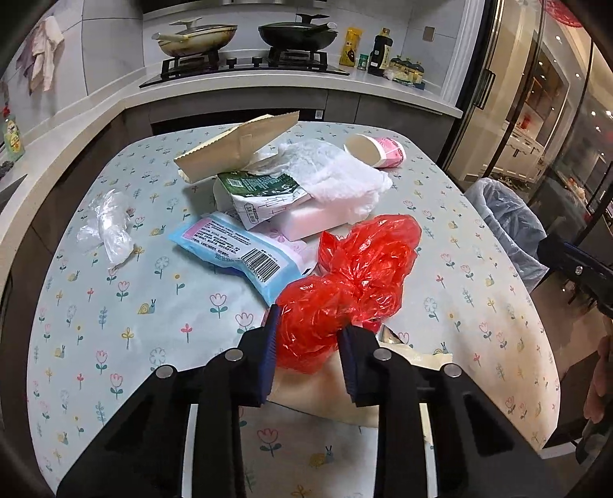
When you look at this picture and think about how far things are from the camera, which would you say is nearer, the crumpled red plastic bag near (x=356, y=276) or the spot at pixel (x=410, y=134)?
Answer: the crumpled red plastic bag near (x=356, y=276)
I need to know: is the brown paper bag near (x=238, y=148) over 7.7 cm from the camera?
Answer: yes
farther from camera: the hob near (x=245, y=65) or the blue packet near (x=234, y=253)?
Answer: the hob
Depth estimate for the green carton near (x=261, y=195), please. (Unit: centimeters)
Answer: 18.8 cm
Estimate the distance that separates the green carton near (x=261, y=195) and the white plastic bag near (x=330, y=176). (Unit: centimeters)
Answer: 6.5 cm
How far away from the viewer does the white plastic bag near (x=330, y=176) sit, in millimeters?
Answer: 206 mm
